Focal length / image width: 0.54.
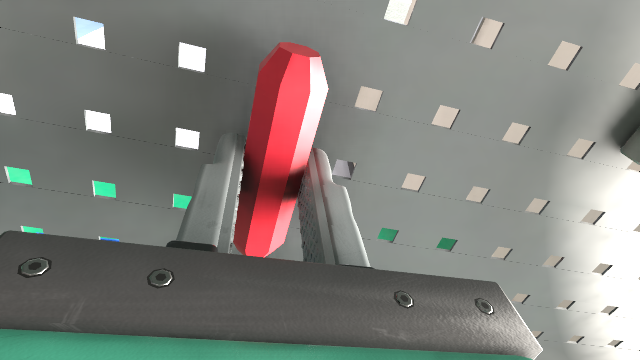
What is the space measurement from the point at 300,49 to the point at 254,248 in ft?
0.293

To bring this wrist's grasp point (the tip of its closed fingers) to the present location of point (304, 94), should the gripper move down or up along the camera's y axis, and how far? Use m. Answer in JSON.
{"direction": "up", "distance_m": 0.021}

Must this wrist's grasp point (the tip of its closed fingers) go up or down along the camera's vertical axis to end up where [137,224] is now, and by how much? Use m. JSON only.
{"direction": "down", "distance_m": 0.034}

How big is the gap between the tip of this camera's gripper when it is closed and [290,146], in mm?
30

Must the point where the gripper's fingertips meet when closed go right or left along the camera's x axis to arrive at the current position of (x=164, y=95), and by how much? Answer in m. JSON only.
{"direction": "left", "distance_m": 0.048}

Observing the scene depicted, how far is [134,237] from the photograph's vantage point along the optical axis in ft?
0.675

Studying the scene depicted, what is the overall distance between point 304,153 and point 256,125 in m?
0.022

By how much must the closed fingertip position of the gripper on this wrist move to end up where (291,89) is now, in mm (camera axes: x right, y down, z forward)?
(12, -22, -40)

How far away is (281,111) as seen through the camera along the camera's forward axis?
127 mm

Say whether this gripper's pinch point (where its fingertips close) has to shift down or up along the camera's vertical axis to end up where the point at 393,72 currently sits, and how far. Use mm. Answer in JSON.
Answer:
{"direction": "up", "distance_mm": 39}

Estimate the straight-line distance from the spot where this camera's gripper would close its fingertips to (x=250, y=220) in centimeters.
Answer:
3.0

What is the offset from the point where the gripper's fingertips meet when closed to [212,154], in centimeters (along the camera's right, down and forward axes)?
(-3.2, -0.3, 1.5)

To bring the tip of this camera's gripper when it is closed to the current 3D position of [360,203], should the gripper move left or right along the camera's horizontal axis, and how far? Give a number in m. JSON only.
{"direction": "right", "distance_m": 0.045}

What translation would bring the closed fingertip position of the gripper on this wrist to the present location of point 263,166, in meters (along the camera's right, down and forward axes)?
(0.000, 0.004, -0.024)

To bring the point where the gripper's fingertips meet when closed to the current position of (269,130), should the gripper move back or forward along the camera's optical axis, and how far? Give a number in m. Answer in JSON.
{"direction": "back", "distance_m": 0.032}

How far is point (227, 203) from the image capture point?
112 mm

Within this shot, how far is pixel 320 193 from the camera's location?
131 millimetres

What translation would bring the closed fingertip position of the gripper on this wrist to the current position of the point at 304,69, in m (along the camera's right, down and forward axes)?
(0.017, -0.029, -0.040)

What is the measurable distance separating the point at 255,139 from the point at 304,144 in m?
0.019

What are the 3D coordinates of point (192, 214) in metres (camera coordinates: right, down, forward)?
(-0.037, 0.010, 0.102)
